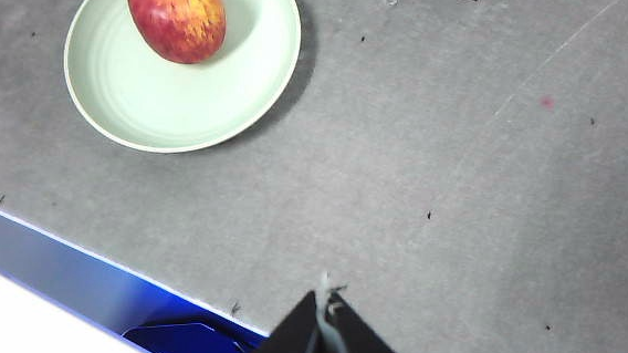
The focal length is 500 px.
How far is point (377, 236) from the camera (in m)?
0.381
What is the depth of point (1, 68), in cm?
44.9
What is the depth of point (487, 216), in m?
0.378
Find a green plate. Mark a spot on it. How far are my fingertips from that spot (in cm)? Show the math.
Where the fingertips would meet: at (323, 303), depth ~ 13.4 cm
Green plate: at (154, 104), depth ~ 42.1 cm
Ahead = object depth - fingertip depth = 42.1 - 13.4 = 28.7 cm
Right of the fingertips ~ -14.3 cm
Down from the fingertips ~ -11.3 cm
Straight-line distance = sqrt(ahead**2 + right**2 + down**2) = sqrt(28.7**2 + (-14.3)**2 + (-11.3)**2) = 34.0 cm
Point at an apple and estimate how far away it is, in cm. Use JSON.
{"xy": [176, 7], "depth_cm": 37.0}
